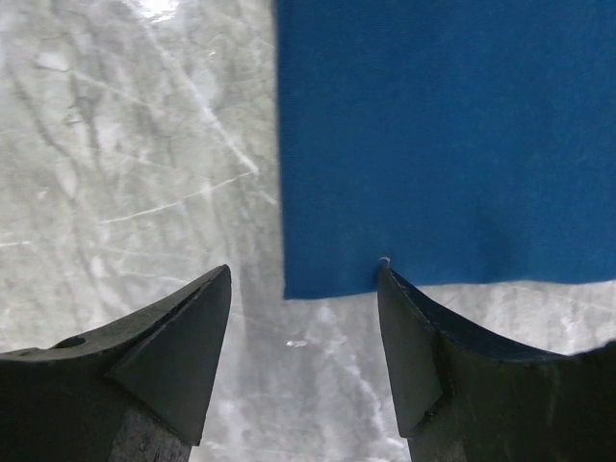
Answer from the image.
Pixel 82,87 lies at roughly 14 centimeters from the camera.
Of the two, pixel 80,52 and pixel 344,408, the one nearest the camera is pixel 80,52.
The z-distance from the camera to pixel 421,392 is 8 centimeters.
